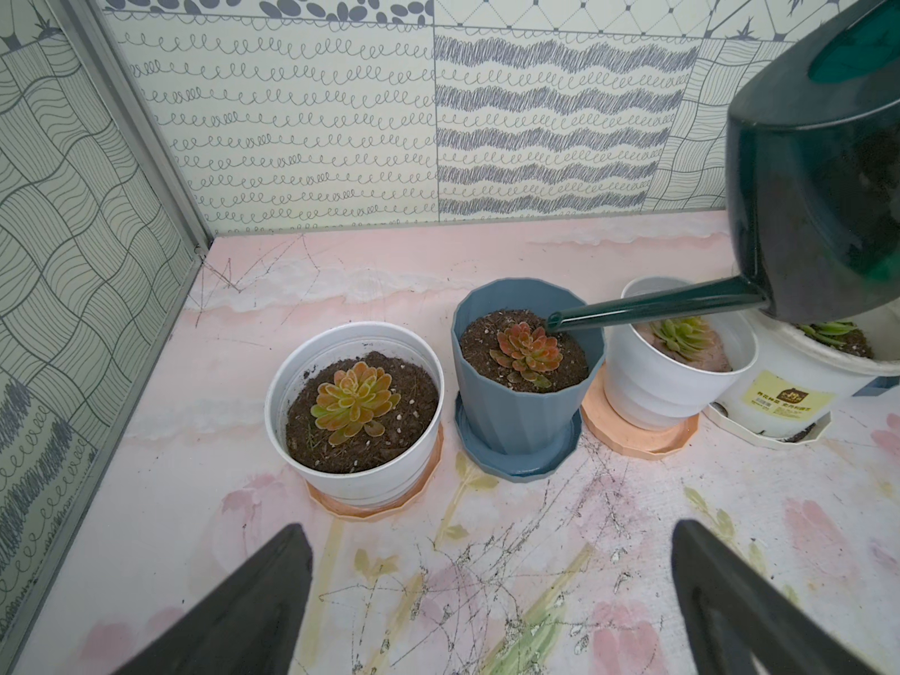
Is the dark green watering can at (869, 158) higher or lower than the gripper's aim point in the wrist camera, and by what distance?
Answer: Up by 2.9 inches
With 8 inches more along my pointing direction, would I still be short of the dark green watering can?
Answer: No
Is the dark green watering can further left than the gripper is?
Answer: No
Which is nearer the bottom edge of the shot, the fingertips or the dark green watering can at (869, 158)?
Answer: The fingertips
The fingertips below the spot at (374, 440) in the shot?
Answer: Yes
